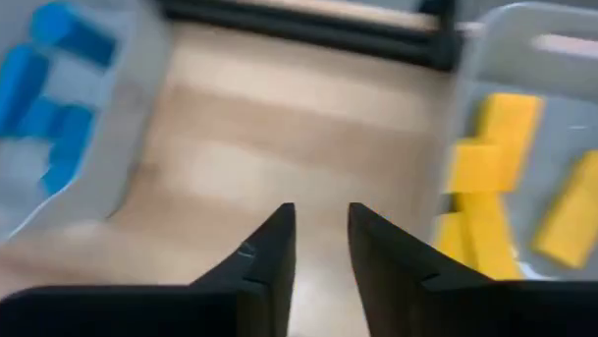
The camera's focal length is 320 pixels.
Estimate the camera's range to the spot at (317, 19). A rough figure will do.
Answer: 25cm
Now find how far the spot at (194, 182) is from the spot at (336, 282). A rough figure will do.
Answer: 13cm
Range to the spot at (193, 249)? A rough figure will do.
Answer: 25cm
From the spot at (58, 132), how far is the spot at (193, 249)? A rough figure will do.
Answer: 14cm
In this photo, does the spot at (345, 304) lie less than 30cm from the point the shot was taken from? Reply YES or NO.
Answer: YES
In the actual world, the spot at (317, 19) is how far from the spot at (345, 304)? A rough figure will do.
Answer: 21cm
So how far away from us is the spot at (209, 218) in this picture? A rough figure will do.
Answer: 25cm
Depth estimate for the spot at (336, 282), please. A rough figure will do.
Answer: 23cm
